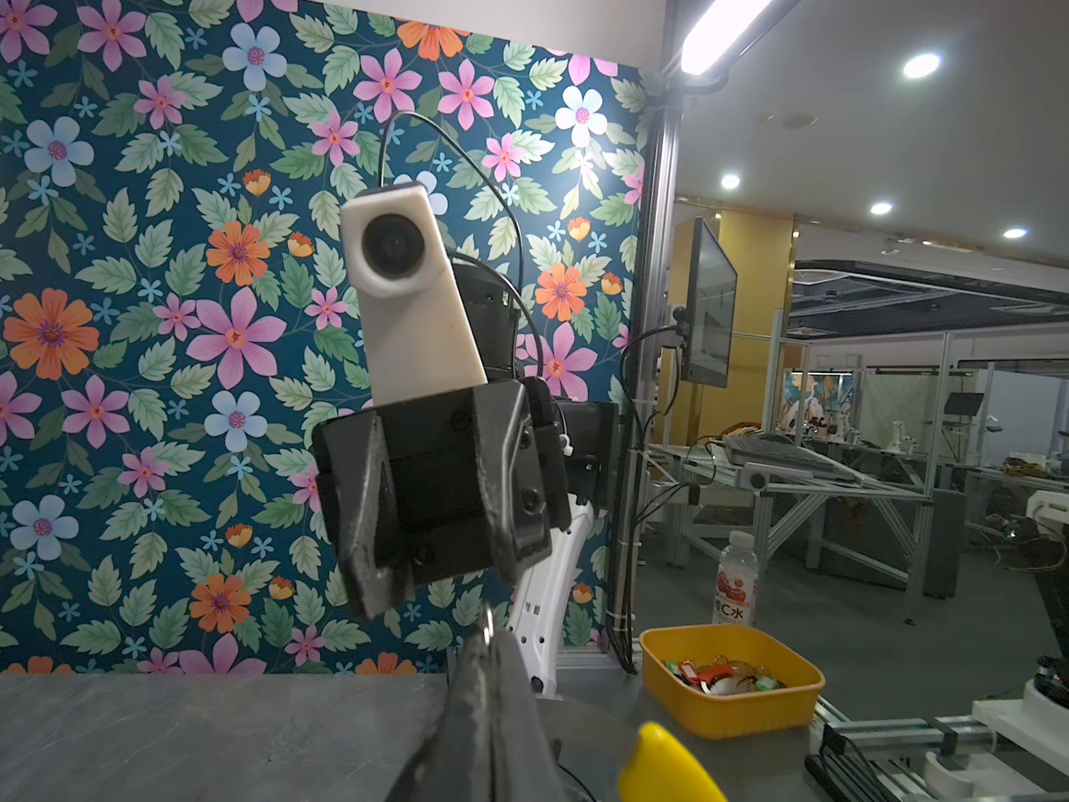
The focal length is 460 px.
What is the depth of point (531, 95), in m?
0.74
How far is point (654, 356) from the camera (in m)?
0.76
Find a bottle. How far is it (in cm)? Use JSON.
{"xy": [735, 578], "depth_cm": 83.1}
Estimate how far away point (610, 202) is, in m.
0.77
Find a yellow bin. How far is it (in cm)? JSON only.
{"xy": [718, 718], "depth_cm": 60.3}
